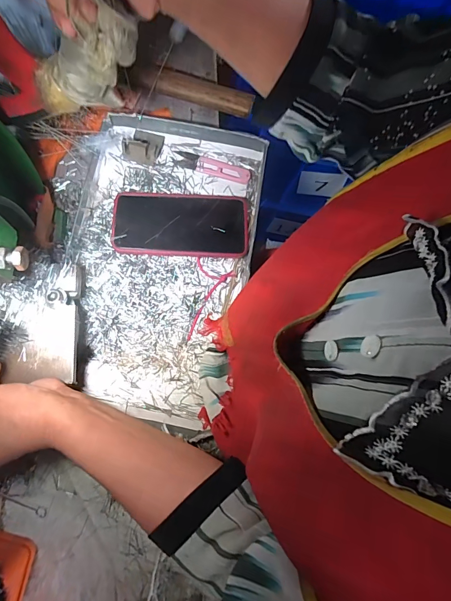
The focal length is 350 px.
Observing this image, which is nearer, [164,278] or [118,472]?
[118,472]

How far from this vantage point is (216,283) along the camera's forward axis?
0.419 m

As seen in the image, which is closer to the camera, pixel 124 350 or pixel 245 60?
pixel 245 60

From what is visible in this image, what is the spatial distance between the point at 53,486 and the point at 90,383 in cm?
11.4

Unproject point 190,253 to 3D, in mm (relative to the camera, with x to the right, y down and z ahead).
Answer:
(-46, -55, 410)

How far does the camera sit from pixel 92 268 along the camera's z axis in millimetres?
378

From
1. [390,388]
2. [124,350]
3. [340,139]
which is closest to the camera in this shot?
[390,388]

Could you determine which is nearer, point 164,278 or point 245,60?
point 245,60

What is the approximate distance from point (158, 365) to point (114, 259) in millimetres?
133

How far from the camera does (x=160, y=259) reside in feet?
1.344

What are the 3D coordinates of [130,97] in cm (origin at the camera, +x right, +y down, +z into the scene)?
(-13.2, -27.3, 45.1)

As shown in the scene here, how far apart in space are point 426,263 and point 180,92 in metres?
0.405

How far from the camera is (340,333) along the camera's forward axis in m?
0.226

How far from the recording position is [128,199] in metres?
0.406

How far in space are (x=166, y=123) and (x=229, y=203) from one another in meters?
0.132

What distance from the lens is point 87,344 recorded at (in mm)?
373

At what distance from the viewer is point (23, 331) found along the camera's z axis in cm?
30.7

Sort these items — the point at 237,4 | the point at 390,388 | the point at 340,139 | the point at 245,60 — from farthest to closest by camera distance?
1. the point at 340,139
2. the point at 245,60
3. the point at 237,4
4. the point at 390,388

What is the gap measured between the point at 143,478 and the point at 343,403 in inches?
6.08

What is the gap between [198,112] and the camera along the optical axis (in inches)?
18.56

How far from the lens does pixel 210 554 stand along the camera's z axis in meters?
0.241

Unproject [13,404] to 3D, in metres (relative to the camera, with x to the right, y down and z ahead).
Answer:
(-0.164, 0.080, 0.244)

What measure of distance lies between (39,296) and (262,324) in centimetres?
21.2
